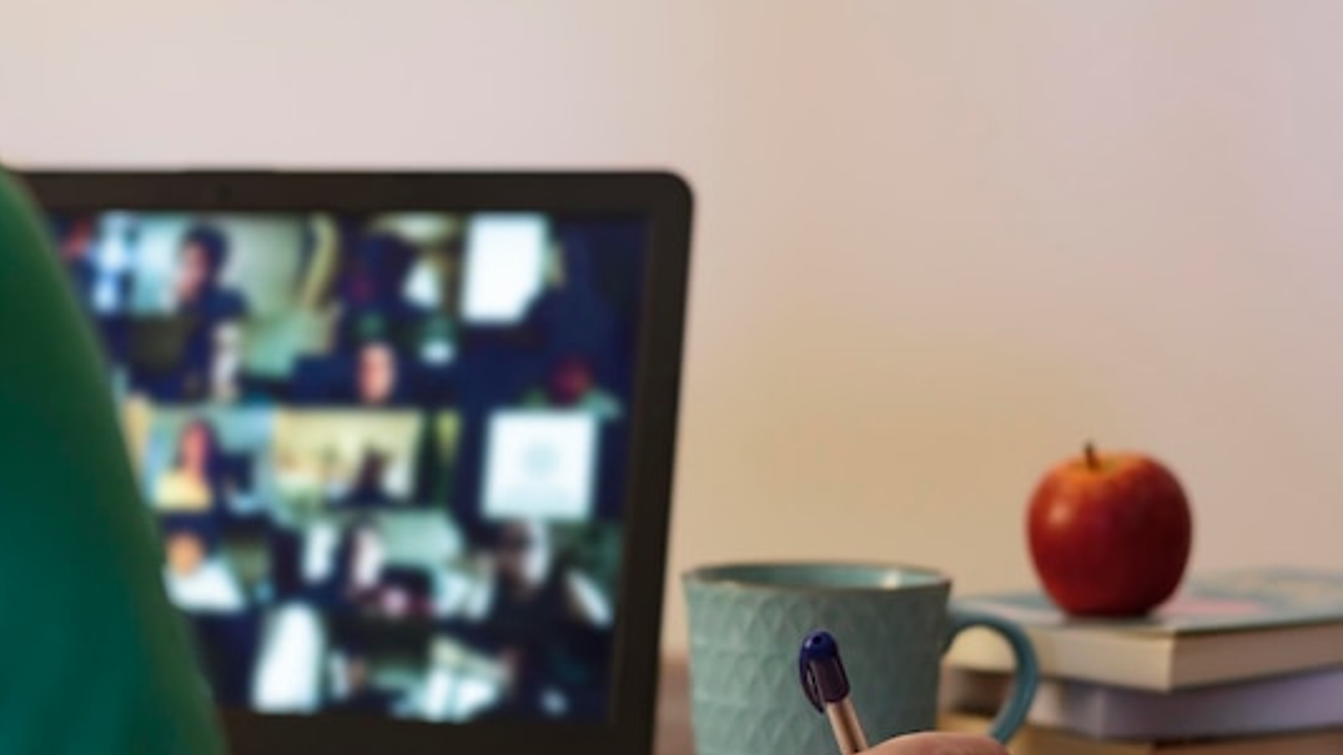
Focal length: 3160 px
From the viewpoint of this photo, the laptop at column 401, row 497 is 4.4 ft away.
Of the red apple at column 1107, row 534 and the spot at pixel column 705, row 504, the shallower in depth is the red apple at column 1107, row 534.
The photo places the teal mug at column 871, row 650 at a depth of 4.0 ft.
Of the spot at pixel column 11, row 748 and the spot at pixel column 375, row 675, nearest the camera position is the spot at pixel column 11, row 748.
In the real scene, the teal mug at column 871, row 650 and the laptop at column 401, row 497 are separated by 0.8 ft, point to point.
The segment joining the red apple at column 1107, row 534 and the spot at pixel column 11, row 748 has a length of 2.2 ft.
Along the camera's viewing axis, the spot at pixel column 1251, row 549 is 5.0 ft out.
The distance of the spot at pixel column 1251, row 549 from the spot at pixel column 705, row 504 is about 0.9 ft.
